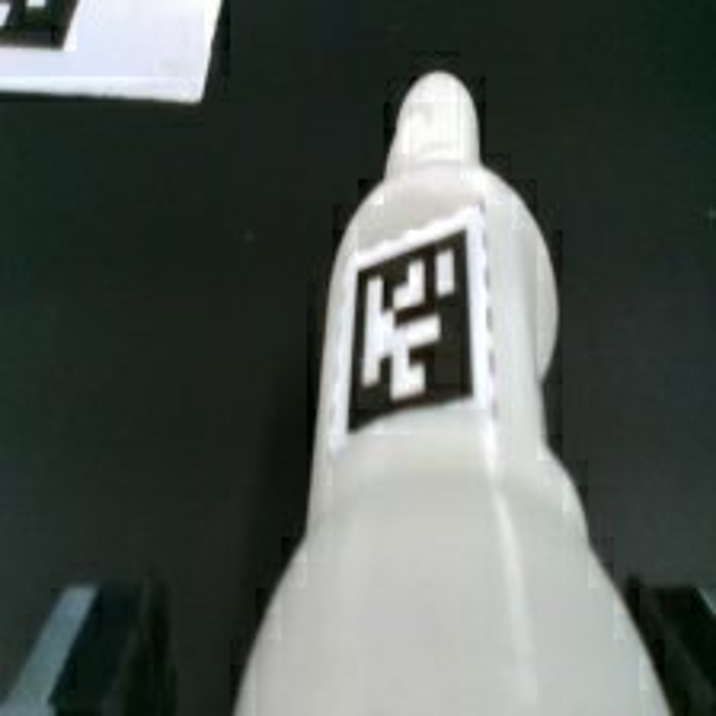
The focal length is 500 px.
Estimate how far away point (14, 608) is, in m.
0.112
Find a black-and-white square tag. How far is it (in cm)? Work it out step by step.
Location: (410, 321)
Edge pixels: (356, 330), (468, 330)
Apparent span = 468 - 356 = 112 px
Real span ~ 1.7 cm
Depth = focal length * real span / apparent span = 500 * 1.7 / 112 = 7.6 cm
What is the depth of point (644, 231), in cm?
13.7
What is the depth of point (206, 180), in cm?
14.8
